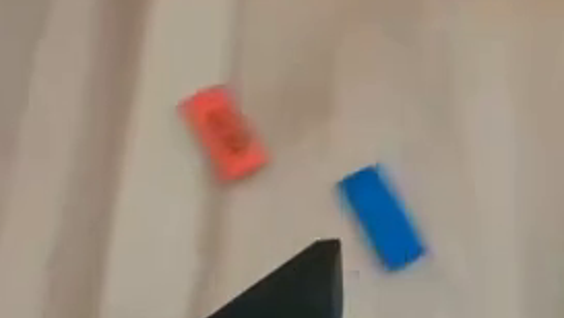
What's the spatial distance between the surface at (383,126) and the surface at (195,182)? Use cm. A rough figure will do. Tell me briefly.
Just about 9 centimeters.
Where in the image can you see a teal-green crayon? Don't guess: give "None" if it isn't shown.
None
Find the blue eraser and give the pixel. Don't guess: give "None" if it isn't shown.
(383,217)
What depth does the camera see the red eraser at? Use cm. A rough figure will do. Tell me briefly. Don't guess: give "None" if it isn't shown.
The depth is 32 centimeters.
